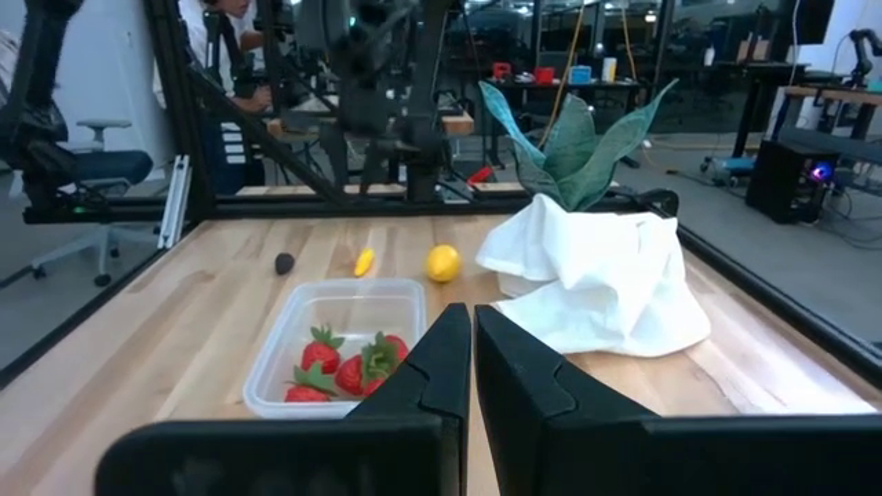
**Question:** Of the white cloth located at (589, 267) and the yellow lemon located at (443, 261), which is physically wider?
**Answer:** The white cloth

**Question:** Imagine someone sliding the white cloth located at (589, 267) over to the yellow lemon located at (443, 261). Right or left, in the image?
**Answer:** Left

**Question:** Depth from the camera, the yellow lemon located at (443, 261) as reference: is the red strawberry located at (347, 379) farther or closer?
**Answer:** Closer

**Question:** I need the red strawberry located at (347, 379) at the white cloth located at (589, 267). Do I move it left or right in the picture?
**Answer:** Right

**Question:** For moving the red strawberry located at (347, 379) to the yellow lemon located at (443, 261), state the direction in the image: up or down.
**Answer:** Up

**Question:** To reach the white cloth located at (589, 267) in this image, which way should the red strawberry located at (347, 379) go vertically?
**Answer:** Up

